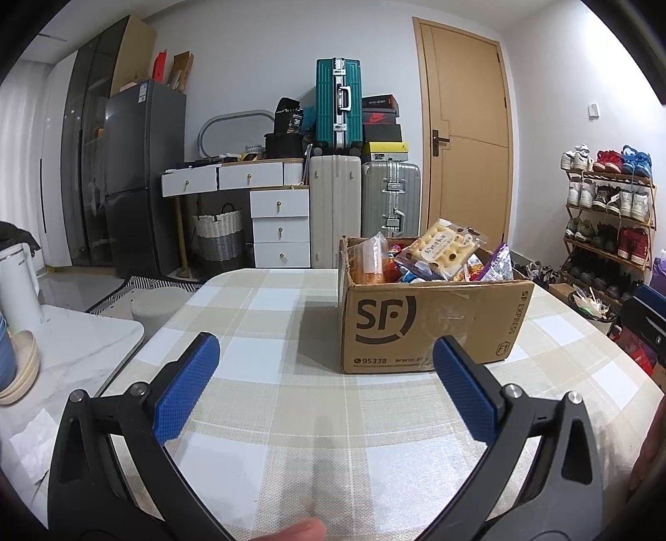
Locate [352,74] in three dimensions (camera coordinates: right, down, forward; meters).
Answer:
(0.186, -1.395, 1.527)

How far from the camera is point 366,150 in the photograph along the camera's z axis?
1769 mm

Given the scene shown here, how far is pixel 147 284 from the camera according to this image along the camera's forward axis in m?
1.85

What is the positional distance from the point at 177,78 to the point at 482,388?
10.523 ft

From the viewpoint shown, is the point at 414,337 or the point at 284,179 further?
the point at 284,179

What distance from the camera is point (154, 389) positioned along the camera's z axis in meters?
0.06

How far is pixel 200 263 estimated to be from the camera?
210.9 centimetres

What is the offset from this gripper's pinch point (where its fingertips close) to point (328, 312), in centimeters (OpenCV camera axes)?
(0.2, 4.5, 27.9)

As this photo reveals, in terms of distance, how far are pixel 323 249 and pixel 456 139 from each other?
1.84m

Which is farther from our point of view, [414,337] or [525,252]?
[525,252]

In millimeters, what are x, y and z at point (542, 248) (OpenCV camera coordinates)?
(2293, -156, 2026)

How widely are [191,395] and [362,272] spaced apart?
249 mm

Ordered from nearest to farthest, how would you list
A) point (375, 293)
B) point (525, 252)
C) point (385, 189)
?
point (375, 293) → point (385, 189) → point (525, 252)

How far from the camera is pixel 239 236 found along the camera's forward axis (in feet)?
6.48

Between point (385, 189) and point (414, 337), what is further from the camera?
point (385, 189)

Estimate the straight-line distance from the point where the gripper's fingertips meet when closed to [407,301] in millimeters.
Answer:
134

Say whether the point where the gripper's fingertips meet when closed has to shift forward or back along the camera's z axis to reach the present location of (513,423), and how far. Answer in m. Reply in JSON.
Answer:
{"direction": "back", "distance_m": 0.081}

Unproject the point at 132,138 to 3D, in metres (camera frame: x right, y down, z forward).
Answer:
(-1.799, -1.144, 1.647)

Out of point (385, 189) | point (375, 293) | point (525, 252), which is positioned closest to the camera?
point (375, 293)

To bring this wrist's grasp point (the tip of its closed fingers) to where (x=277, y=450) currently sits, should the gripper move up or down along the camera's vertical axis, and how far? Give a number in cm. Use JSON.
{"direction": "down", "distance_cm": 12.3}

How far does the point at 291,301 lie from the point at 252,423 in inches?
10.38

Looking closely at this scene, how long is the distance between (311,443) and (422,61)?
2.98m

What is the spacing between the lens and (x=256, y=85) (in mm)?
2033

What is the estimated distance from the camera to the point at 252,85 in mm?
2031

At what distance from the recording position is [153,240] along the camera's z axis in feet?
6.27

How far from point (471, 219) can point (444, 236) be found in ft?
8.72

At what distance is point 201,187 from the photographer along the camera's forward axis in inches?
69.56
